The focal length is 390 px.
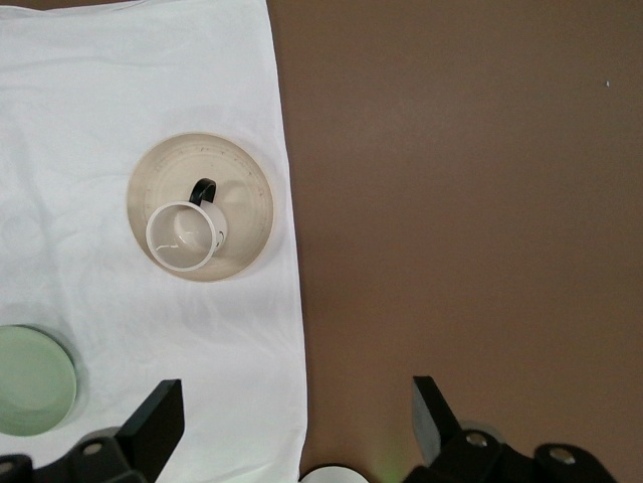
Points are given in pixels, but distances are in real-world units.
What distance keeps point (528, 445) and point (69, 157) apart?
0.886m

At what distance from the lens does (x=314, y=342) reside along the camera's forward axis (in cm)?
63.7

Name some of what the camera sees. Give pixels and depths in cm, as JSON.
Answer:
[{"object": "mug", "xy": [183, 234], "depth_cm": 60.4}]

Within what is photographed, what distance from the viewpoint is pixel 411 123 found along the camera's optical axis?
57.5cm

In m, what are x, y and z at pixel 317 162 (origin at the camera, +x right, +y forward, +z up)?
(-0.009, 0.589, 0.122)

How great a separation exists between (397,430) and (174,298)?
435 mm

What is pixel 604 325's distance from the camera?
0.618 metres

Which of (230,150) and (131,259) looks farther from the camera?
(131,259)

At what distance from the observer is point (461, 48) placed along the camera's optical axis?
1.819 ft

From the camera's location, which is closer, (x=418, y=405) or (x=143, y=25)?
(x=418, y=405)

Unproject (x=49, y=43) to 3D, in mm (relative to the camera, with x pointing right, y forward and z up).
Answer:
(-404, 568, 293)

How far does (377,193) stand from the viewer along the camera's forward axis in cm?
59.3

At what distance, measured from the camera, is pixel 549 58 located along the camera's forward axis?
1.814ft

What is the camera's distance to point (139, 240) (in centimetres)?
59.0

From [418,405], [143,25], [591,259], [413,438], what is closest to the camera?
[418,405]

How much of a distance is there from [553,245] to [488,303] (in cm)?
13.2

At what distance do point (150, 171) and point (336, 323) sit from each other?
0.371 meters

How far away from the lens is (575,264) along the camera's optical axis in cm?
60.2
